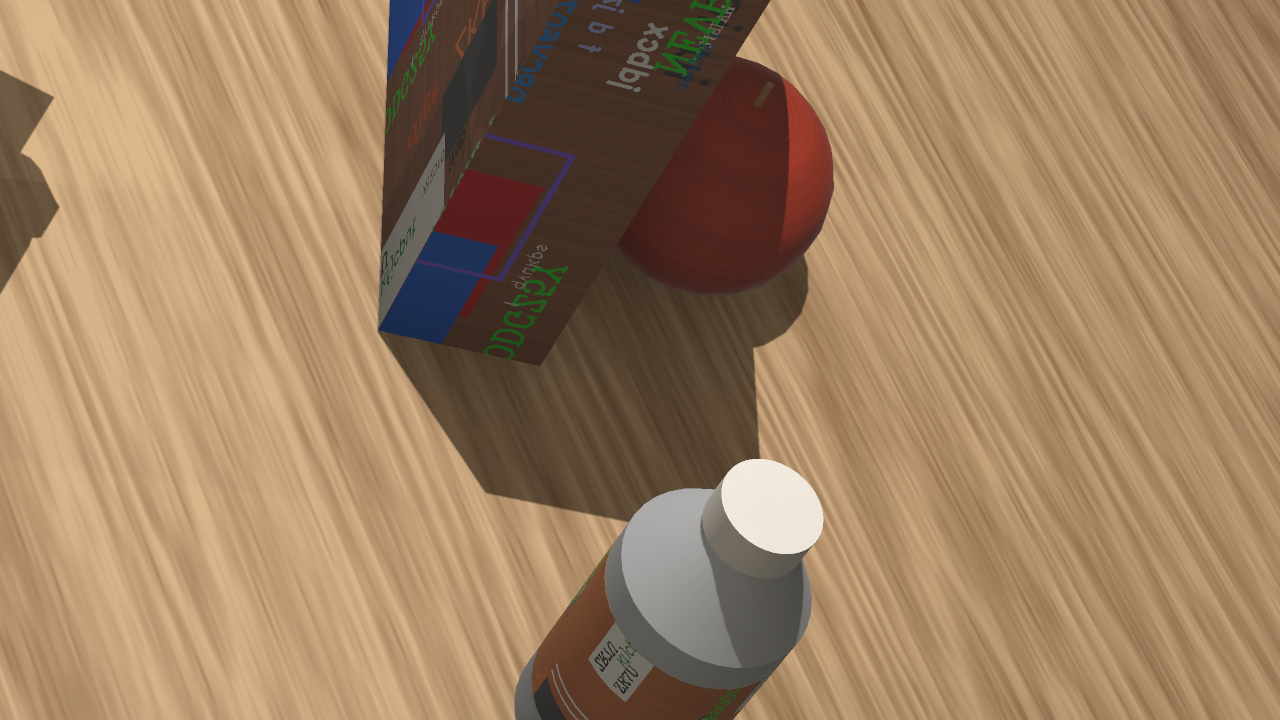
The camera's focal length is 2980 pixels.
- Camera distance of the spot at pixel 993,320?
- 1050mm.
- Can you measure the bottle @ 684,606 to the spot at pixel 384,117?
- 259mm.
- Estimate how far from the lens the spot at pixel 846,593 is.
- 953mm.
